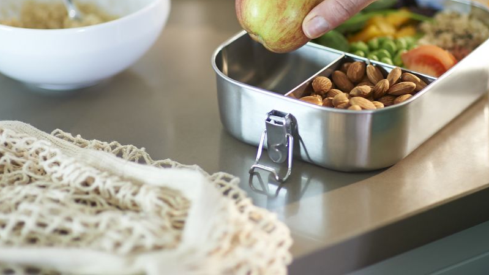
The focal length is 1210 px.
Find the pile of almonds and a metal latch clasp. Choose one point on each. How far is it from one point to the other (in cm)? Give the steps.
Pile of almonds: pixel (363, 88), depth ≈ 87.6 cm
Metal latch clasp: pixel (276, 143), depth ≈ 85.7 cm
Gap in the image plane ≈ 7.4 cm
Depth gap = 87.6 - 85.7 = 1.9 cm
Total distance = √(gap in the image plane² + depth gap²) = √(7.4² + 1.9²) = 7.6 cm
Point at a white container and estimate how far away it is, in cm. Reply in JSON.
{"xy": [64, 46], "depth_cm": 90.9}
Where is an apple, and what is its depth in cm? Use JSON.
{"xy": [278, 3], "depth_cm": 86.6}
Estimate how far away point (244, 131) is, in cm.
88.8
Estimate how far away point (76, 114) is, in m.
0.943
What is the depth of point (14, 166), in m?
0.839
